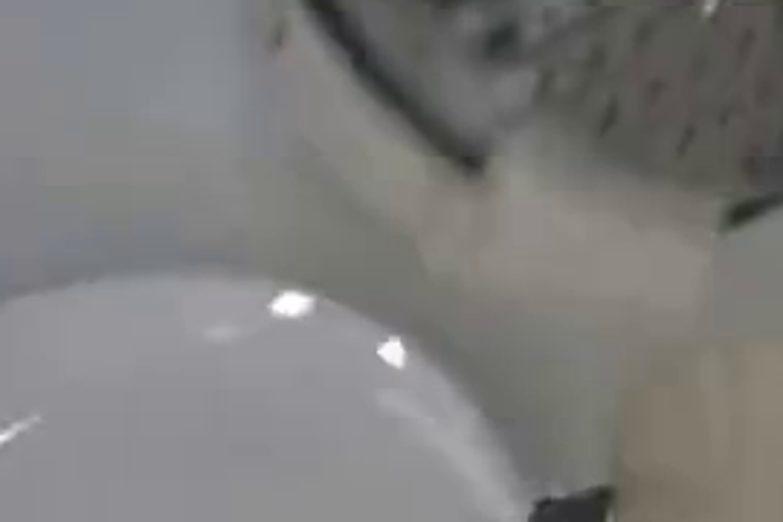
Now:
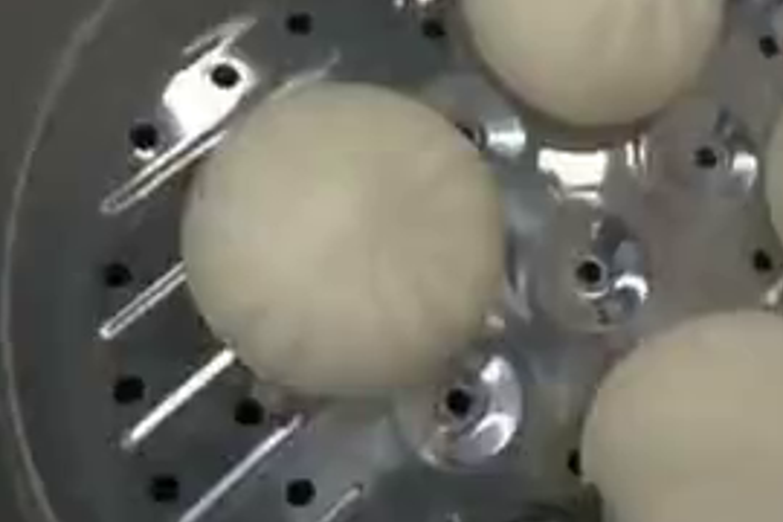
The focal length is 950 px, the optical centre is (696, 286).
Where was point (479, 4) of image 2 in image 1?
out of view
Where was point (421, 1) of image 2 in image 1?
out of view
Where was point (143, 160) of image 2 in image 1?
out of view
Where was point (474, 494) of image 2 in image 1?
out of view
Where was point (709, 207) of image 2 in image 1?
out of view
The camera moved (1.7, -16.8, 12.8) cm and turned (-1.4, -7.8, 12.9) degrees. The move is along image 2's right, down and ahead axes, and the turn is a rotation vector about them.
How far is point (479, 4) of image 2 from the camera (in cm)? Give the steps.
In image 1: out of view, so can't triangulate
Depth by eye ≈ 24.0 cm
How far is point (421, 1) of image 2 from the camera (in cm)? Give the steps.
In image 1: out of view, so can't triangulate
Depth by eye ≈ 26.8 cm
